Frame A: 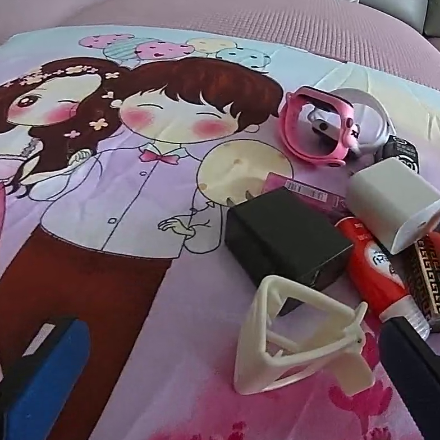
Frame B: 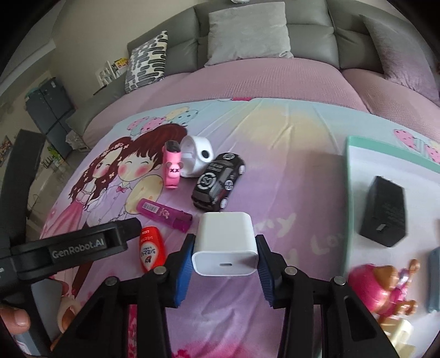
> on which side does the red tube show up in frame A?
right
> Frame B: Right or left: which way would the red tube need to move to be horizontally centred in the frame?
right
